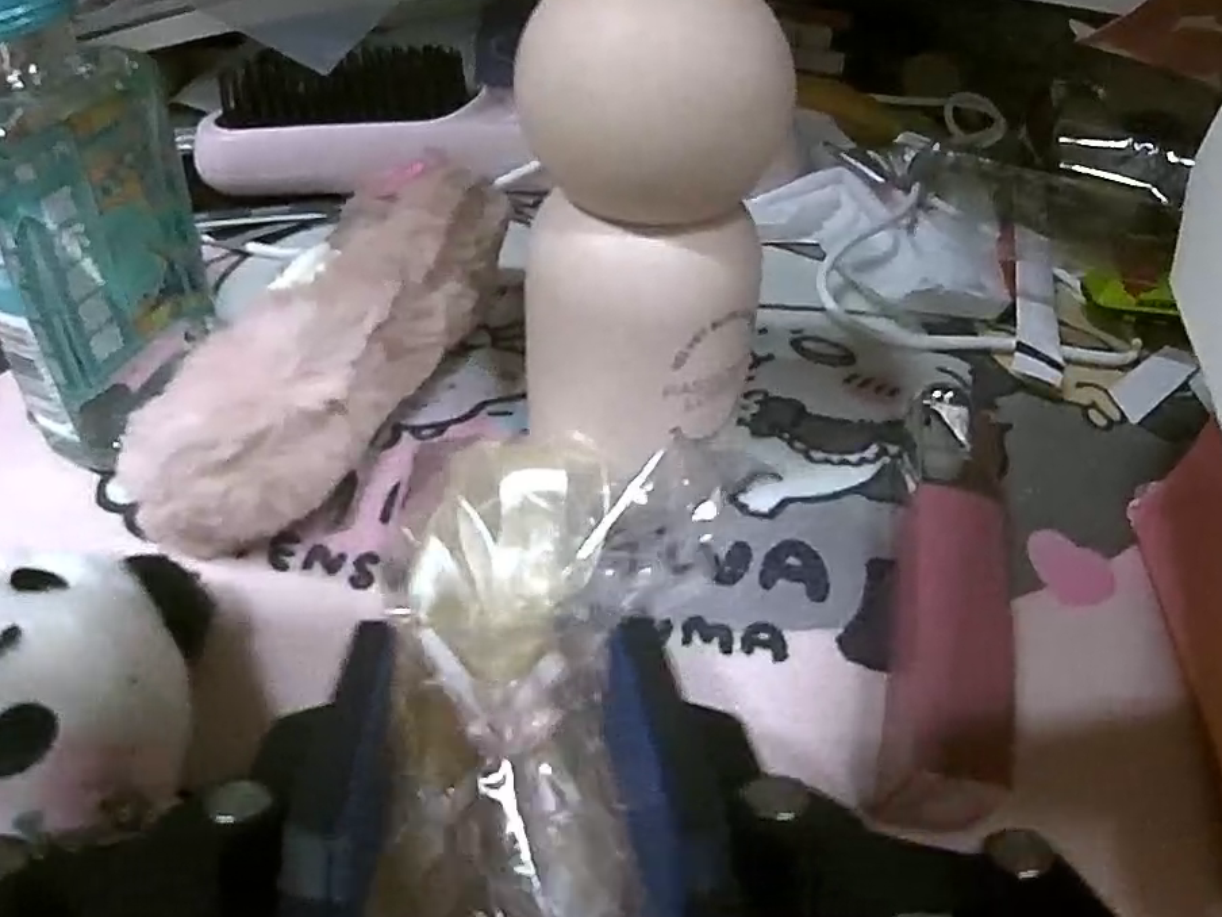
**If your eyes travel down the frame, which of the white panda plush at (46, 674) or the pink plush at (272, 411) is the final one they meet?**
the white panda plush

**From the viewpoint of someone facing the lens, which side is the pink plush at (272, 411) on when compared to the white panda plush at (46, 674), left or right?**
left

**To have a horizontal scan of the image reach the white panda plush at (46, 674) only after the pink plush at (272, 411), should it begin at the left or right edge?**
right

